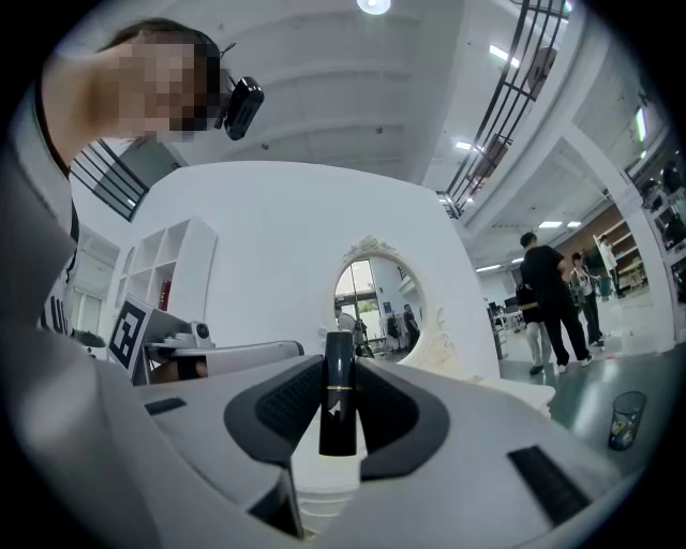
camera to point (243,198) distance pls Around 108.0 centimeters.
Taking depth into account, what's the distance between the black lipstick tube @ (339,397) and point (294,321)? Around 70.2 centimeters.
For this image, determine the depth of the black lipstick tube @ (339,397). Around 9.4 centimeters.
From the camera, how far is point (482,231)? Around 238.1 centimeters.
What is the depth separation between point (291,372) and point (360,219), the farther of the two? Around 86.0 centimeters.
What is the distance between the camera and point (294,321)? Around 73.9 centimeters.
